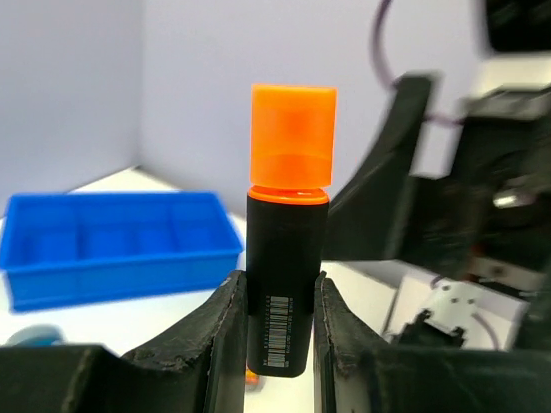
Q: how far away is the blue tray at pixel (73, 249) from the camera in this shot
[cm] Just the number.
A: 67.7
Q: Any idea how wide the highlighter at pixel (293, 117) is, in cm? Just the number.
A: 2.6
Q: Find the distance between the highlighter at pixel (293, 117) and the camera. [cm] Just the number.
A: 11.6
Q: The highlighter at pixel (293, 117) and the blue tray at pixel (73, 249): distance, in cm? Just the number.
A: 68.6
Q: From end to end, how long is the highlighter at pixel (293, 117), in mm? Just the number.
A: 100
